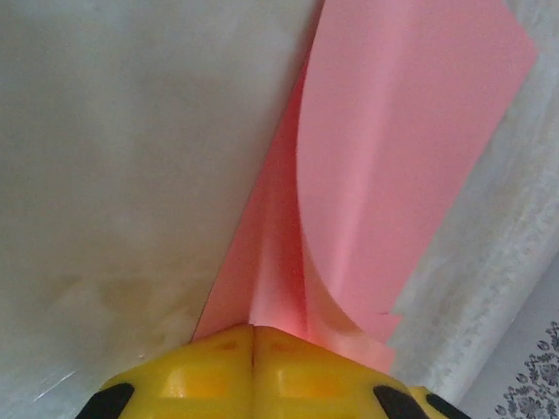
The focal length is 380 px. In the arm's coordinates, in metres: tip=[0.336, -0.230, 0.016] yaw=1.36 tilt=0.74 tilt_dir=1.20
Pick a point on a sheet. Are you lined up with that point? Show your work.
Sheet: pixel (403, 114)
Going straight down, the gripper lands at: (248, 340)
Error right in the picture ≈ 0.049 m
Error up in the picture ≈ 0.048 m
Picture right, in the arm's axes = (cos(yaw), sin(yaw)) = (cos(1.36), sin(1.36)) = (0.209, 0.978)
Picture up, in the arm's axes = (-sin(yaw), cos(yaw)) = (-0.978, 0.209)
Move = error right × picture right + error up × picture up = 0.049 × (0.209, 0.978) + 0.048 × (-0.978, 0.209) = (-0.037, 0.058) m
Goal = tip + move = (0.336, -0.230) + (-0.037, 0.058) = (0.299, -0.172) m
Distance to move = √((-0.037)² + 0.058²) = 0.069 m
Lined up (within 0.02 m)? 0.069 ≥ 0.02, so no
